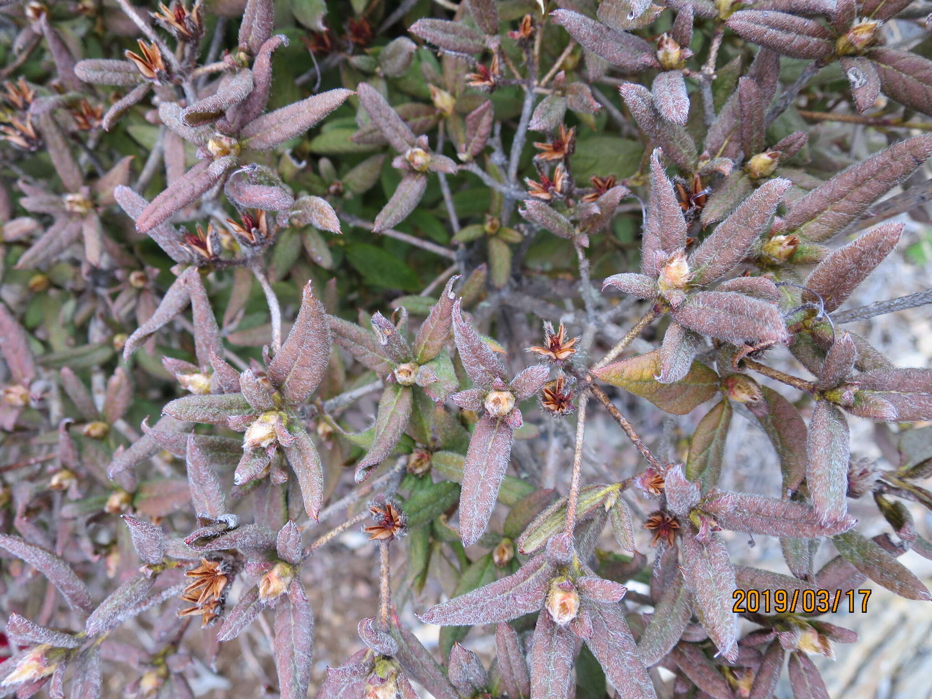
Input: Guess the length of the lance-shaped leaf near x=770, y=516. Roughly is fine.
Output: 3 cm
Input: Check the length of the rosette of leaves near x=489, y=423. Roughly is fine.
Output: 5 cm
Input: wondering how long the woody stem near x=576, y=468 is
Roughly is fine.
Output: 3 cm
